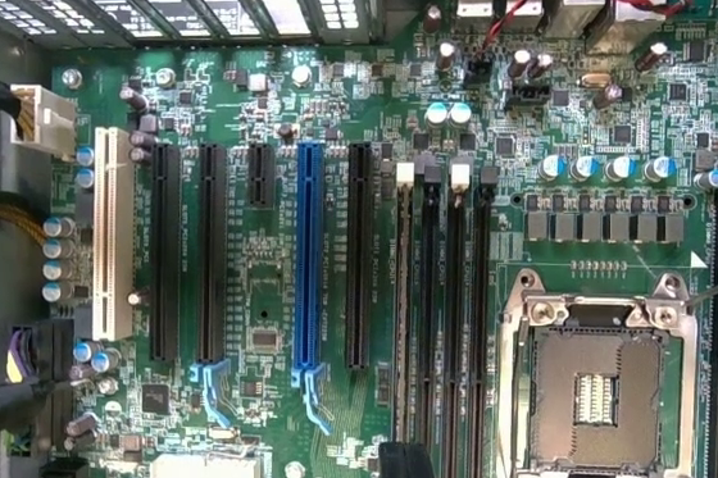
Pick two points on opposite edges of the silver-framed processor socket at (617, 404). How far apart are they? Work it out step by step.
Real span ≈ 7.9 cm
Edge pixels: (495, 401), (695, 406)
Apparent span = sqrt((695 - 495)^2 + (406 - 401)^2) = 200 px
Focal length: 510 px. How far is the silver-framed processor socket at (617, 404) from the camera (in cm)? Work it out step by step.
Distance = focal length * real span / apparent span = 510 * 7.9 / 200 = 20.1 cm
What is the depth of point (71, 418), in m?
0.217
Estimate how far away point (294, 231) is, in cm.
21.1
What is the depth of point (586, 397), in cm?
20.1
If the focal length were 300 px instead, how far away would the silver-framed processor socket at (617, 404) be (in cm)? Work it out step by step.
Distance = focal length * real span / apparent span = 300 * 7.9 / 200 = 11.8 cm
